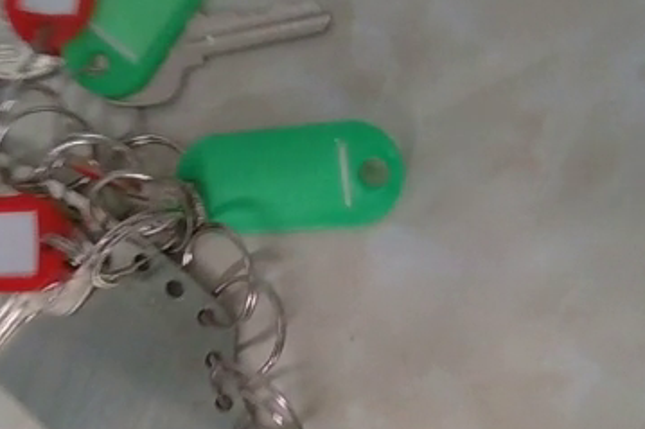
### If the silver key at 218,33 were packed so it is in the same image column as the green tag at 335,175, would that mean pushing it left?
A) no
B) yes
A) no

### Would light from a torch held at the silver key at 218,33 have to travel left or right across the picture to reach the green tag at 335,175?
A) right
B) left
A) right

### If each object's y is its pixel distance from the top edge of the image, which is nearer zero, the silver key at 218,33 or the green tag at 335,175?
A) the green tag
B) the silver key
B) the silver key

